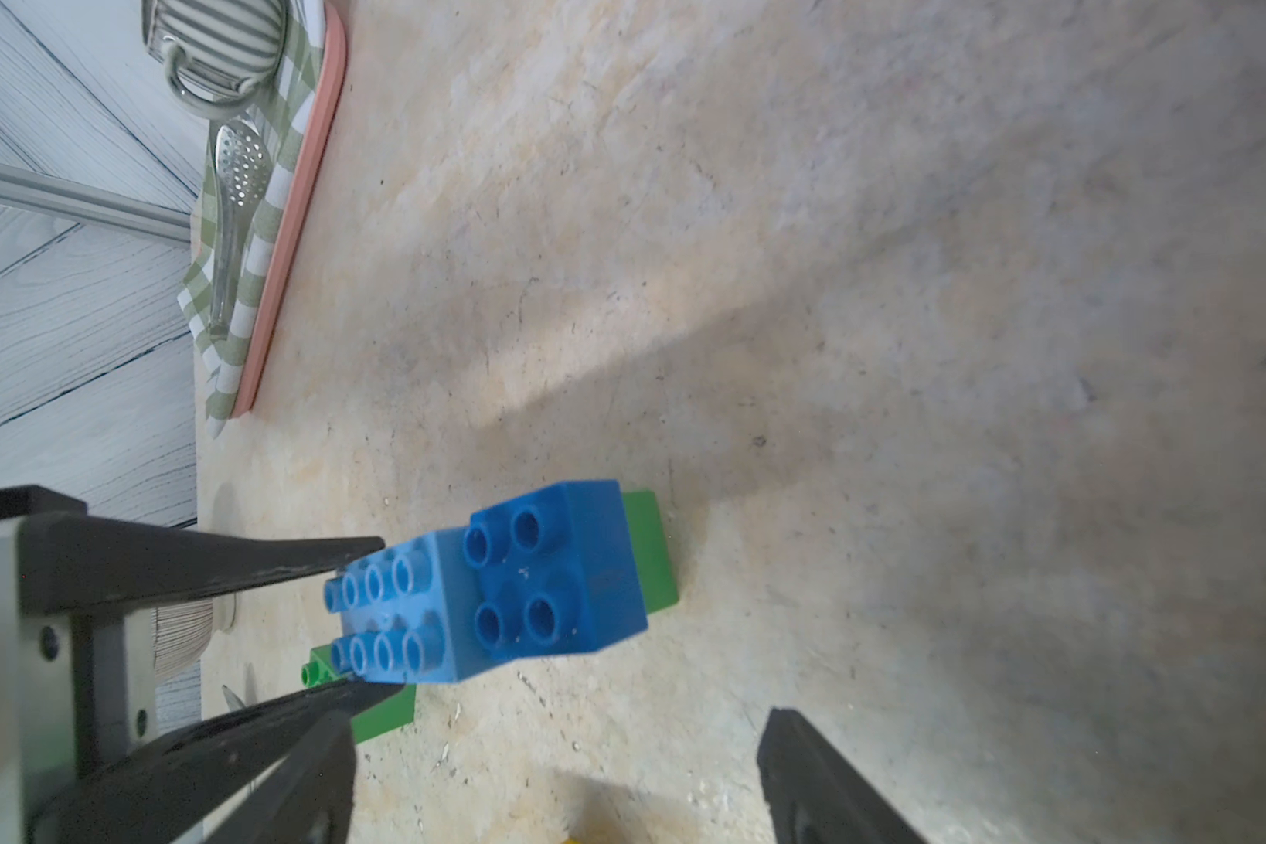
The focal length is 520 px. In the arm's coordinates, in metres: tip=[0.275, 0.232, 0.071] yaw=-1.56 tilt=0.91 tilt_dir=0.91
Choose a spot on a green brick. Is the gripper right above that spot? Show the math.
Green brick: at (651, 549)
Spot straight below the gripper: (730, 640)
Gap right in the image ≈ -0.020 m
Gap up in the image ≈ 0.020 m
Image right, in the arm's axes = (cos(yaw), sin(yaw)) = (cos(-1.56), sin(-1.56)) = (0.011, -1.000)
Image up, in the arm's axes = (-sin(yaw), cos(yaw)) = (1.000, 0.011)
Move = gap right · image right + gap up · image up = -0.020 · (0.011, -1.000) + 0.020 · (1.000, 0.011) = (0.020, 0.020) m
Goal = tip + move = (0.275, 0.232) + (0.020, 0.020) = (0.295, 0.252) m
Distance to move = √(0.020² + 0.020²) = 0.028 m
Lined up (within 0.02 m)? 0.028 ≥ 0.02, so no
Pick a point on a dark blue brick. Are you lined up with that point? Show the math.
Dark blue brick: at (554, 575)
Spot straight below the gripper: (730, 640)
Gap right in the image ≈ -0.012 m
Gap up in the image ≈ 0.022 m
Image right, in the arm's axes = (cos(yaw), sin(yaw)) = (cos(-1.56), sin(-1.56)) = (0.011, -1.000)
Image up, in the arm's axes = (-sin(yaw), cos(yaw)) = (1.000, 0.011)
Move = gap right · image right + gap up · image up = -0.012 · (0.011, -1.000) + 0.022 · (1.000, 0.011) = (0.022, 0.012) m
Goal = tip + move = (0.275, 0.232) + (0.022, 0.012) = (0.297, 0.244) m
Distance to move = √(0.022² + 0.012²) = 0.025 m
Lined up (within 0.02 m)? 0.025 ≥ 0.02, so no
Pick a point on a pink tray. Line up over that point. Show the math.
Pink tray: at (305, 175)
Spot straight below the gripper: (730, 640)
Gap right in the image ≈ -0.288 m
Gap up in the image ≈ 0.214 m
Image right, in the arm's axes = (cos(yaw), sin(yaw)) = (cos(-1.56), sin(-1.56)) = (0.011, -1.000)
Image up, in the arm's axes = (-sin(yaw), cos(yaw)) = (1.000, 0.011)
Move = gap right · image right + gap up · image up = -0.288 · (0.011, -1.000) + 0.214 · (1.000, 0.011) = (0.211, 0.290) m
Goal = tip + move = (0.275, 0.232) + (0.211, 0.290) = (0.486, 0.522) m
Distance to move = √(0.211² + 0.290²) = 0.359 m
Already lined up (within 0.02 m)? 0.359 ≥ 0.02, so no
